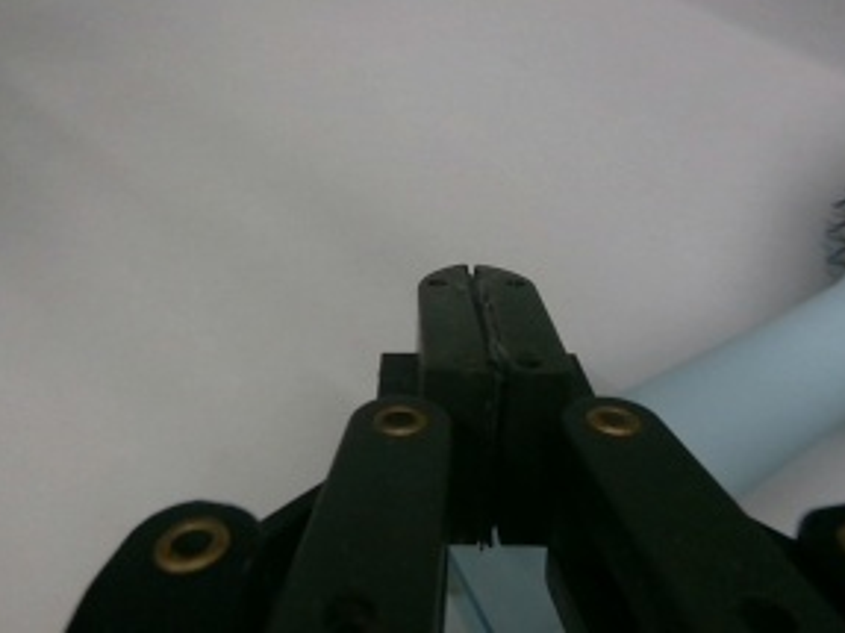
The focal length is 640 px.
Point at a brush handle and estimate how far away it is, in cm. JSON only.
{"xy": [749, 401], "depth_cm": 11.6}
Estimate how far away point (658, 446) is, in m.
0.064
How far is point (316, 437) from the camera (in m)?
0.136
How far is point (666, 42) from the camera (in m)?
0.192
